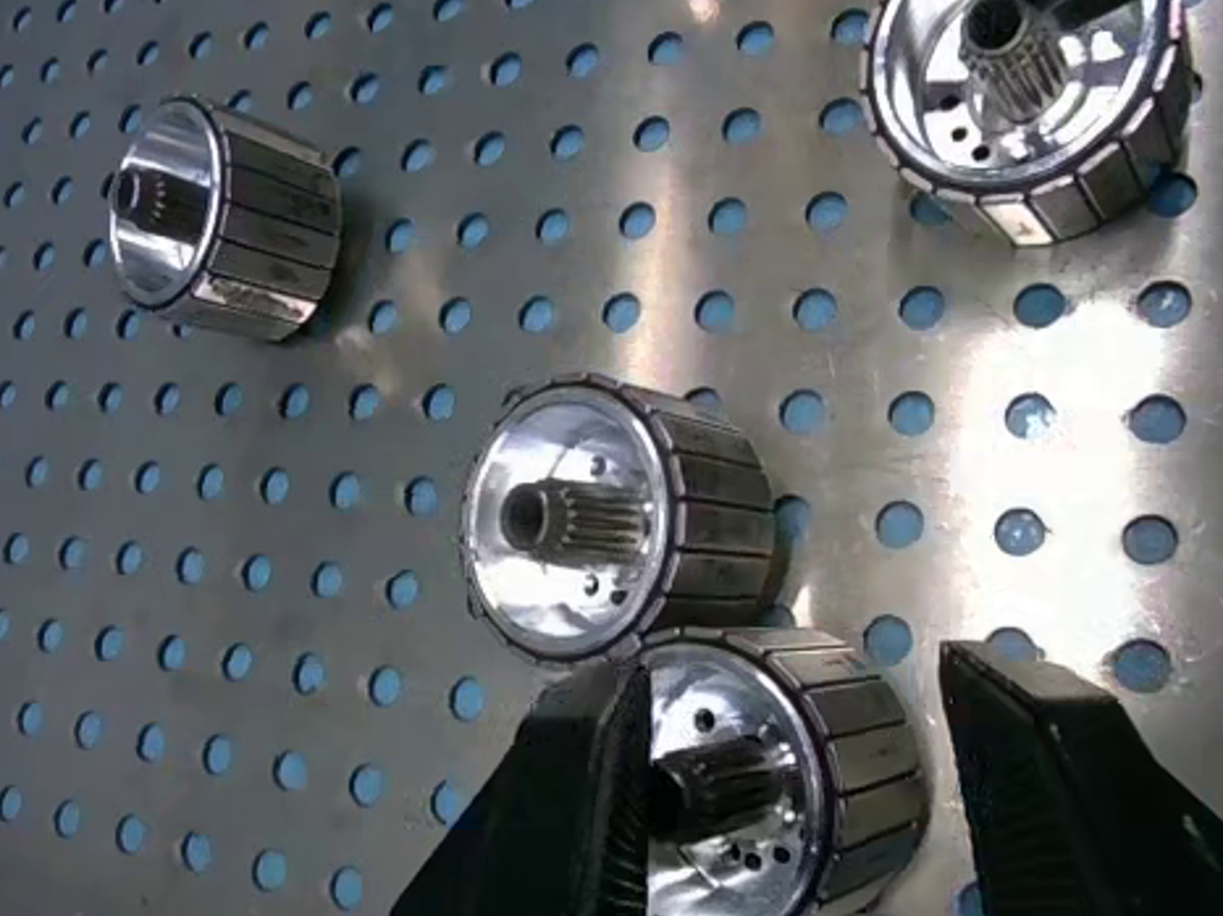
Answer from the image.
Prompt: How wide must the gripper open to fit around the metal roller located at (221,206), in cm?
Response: About 3.8 cm, judging by the image.

